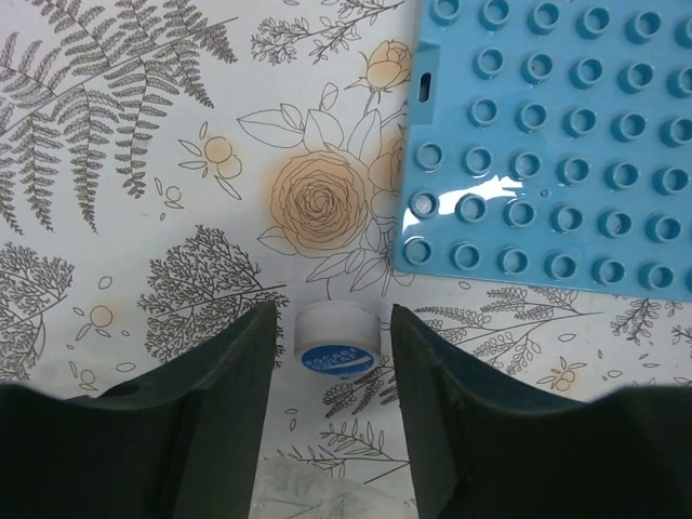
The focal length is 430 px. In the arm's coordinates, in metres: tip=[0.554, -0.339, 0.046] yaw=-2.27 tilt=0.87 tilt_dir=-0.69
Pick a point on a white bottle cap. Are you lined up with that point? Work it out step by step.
White bottle cap: pixel (337, 332)
Spot straight below the gripper: (333, 314)
Offset right in the picture ≈ 0.001 m
Offset up in the picture ≈ -0.004 m
Picture right, in the arm's axes = (cos(yaw), sin(yaw)) = (cos(-2.27), sin(-2.27)) = (-0.644, -0.765)
Picture up, in the arm's axes = (-sin(yaw), cos(yaw)) = (0.765, -0.644)
Move = offset right × picture right + offset up × picture up = 0.001 × (-0.644, -0.765) + (-0.004) × (0.765, -0.644) = (-0.004, 0.002) m
Target = tip + move = (0.554, -0.339) + (-0.004, 0.002) = (0.550, -0.337) m
Distance to move = √((-0.004)² + 0.002²) = 0.004 m
Lined up (within 0.02 m)? 0.004 < 0.02, so yes
